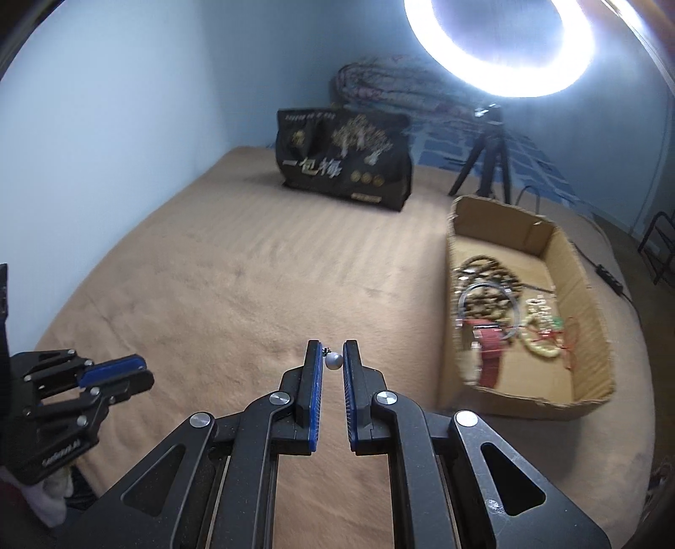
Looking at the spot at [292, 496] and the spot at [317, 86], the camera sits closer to the spot at [292, 496].
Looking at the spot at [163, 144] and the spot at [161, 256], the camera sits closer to the spot at [161, 256].
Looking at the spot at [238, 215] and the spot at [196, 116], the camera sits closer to the spot at [238, 215].
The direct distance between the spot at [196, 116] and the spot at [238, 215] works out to 33.6 centimeters.
